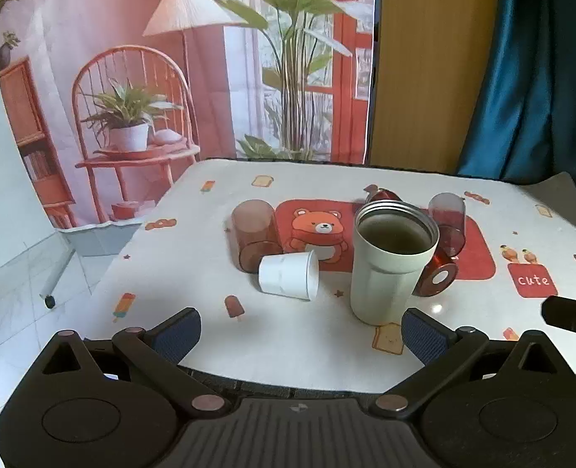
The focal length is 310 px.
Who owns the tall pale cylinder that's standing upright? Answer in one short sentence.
I can't tell from the photo who owns it.
Give the depth of the point at (326,227) relative to the camera. Reply in plain English.
I'd say 51.6 centimeters.
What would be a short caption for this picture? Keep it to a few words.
Gripper over a cluttered white table
What is the direct line distance between the small white cup at (289,275) and the table at (288,347)? Reply in plain English.
~8.6 centimeters
Judging from the image, how far is the point at (326,227) from the cream tumbler at (389,263)? Reply in plain English.
They're about 23.9 centimeters apart.
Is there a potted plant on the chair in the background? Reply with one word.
Yes
Please tell me the depth of the small white cup at (289,275) as seen from the camera. Reply in plain English.
Depth: 37.4 centimeters.
